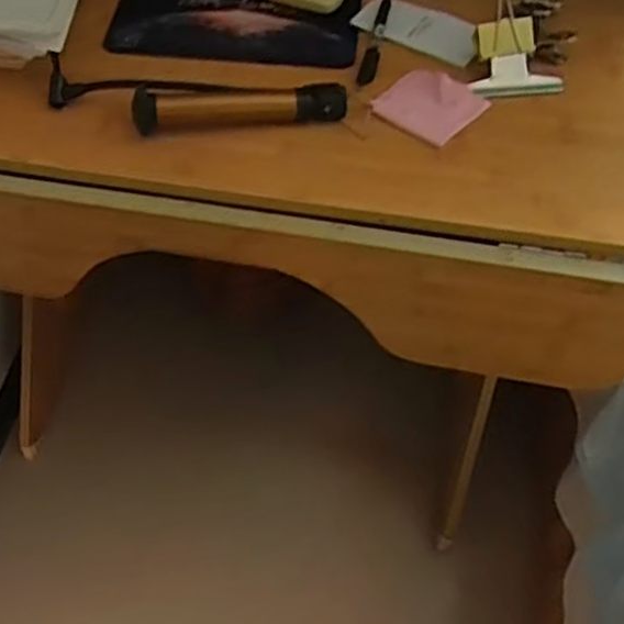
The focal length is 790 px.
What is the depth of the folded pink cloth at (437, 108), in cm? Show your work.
Edges: (370, 105), (489, 102)
Physical span ≈ 11.1 cm
Span in the image = √((489 - 370)² + (105 - 102)²) = 119 px
Depth = focal length × physical span / span in the image = 790 × 11.1 / 119 = 73.7 cm
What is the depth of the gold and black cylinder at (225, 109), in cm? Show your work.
Edges: (130, 112), (347, 108)
Physical span ≈ 19.7 cm
Span in the image = √((347 - 130)² + (112 - 108)²) = 217 px
Depth = focal length × physical span / span in the image = 790 × 19.7 / 217 = 71.7 cm
